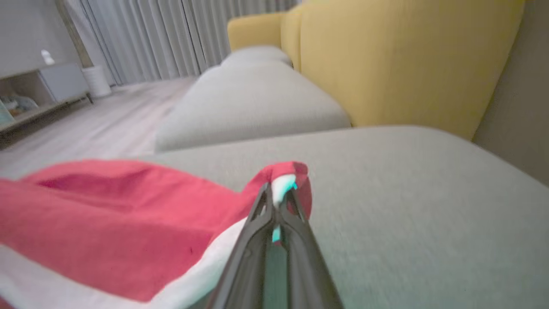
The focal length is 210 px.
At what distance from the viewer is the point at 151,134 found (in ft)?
4.757

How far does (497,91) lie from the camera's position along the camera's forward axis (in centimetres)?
48.5

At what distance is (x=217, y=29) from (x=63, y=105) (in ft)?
7.133

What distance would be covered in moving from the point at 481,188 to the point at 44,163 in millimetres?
1950

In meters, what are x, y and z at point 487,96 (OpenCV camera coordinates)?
(0.513, -0.180, 0.485)

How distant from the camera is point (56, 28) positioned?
2.310m

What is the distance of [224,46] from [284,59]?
2045 mm

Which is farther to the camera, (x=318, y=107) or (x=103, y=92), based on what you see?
(x=103, y=92)

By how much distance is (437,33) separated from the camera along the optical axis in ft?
1.324

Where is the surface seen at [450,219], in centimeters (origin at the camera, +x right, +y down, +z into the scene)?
(17.1, 4.7, 20.1)

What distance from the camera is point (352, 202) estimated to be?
22.6 cm

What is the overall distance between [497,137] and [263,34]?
2.450 m

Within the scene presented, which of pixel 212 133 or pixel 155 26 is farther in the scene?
pixel 155 26

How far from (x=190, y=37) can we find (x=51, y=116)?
199.0 cm

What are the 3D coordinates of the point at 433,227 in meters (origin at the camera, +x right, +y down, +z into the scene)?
(0.149, 0.052, 0.195)

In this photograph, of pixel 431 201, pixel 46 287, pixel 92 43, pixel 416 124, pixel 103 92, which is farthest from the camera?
pixel 92 43

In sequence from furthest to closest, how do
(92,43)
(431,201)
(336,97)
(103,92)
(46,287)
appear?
(92,43), (103,92), (336,97), (431,201), (46,287)

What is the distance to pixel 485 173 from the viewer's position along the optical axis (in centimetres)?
26.2

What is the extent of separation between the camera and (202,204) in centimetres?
19.6

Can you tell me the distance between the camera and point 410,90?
18.53 inches

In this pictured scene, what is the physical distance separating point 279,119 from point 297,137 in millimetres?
193

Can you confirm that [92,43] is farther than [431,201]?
Yes

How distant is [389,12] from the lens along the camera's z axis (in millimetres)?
423
